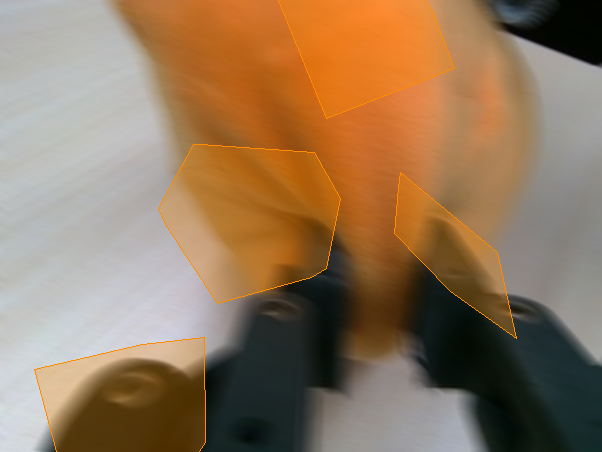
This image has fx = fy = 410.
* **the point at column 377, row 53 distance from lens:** 7.3 cm.
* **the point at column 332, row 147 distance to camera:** 7.8 cm.
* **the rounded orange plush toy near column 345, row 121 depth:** 7.6 cm.
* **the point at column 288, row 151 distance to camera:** 8.3 cm.
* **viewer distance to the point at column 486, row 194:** 10.4 cm.
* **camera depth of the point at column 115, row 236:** 18.0 cm.
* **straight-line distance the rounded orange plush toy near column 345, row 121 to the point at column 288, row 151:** 1.4 cm.
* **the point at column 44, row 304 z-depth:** 15.8 cm.
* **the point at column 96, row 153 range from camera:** 21.5 cm.
